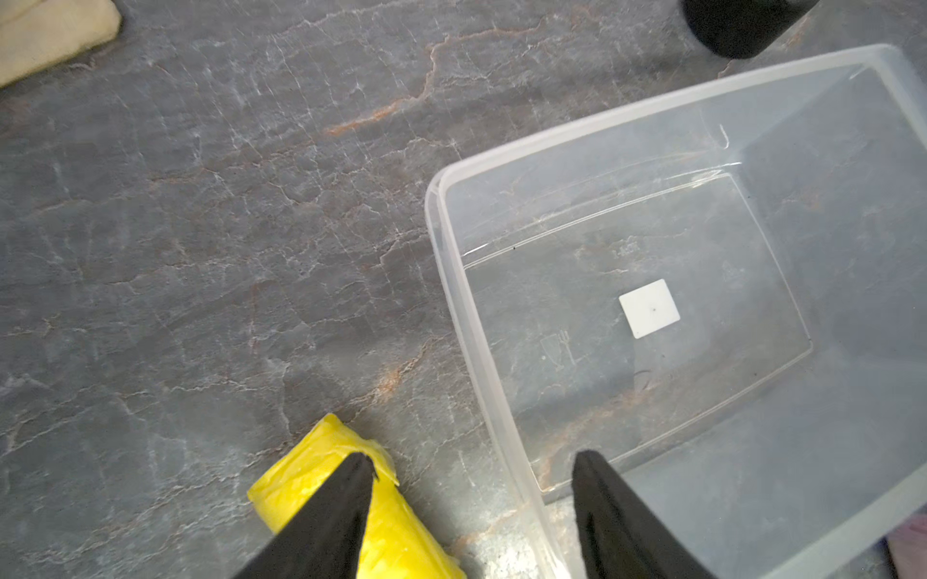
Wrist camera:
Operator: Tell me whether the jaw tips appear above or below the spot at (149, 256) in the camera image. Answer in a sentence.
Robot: In the camera image, the jaw tips are below the spot at (149, 256).
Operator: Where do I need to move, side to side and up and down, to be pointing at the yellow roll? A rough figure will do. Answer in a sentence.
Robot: In its own frame, the gripper should go toward the yellow roll by 8 cm to the left and 5 cm down.
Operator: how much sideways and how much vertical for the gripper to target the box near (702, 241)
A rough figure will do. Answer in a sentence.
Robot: Pointing the fingers straight at the box calls for a shift of 19 cm to the right and 0 cm up.
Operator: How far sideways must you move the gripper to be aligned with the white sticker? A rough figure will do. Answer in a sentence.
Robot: For the fingers to line up with the white sticker, the hand should shift 13 cm to the right.
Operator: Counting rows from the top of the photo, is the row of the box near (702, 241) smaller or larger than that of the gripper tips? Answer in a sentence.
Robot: The row number is smaller for the box near (702, 241).
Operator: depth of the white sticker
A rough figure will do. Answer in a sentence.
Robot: The distance between the lens and the white sticker is 24 cm.
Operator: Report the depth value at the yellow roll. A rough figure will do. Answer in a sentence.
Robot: Seen from the camera, the yellow roll lies at a depth of 15 cm.
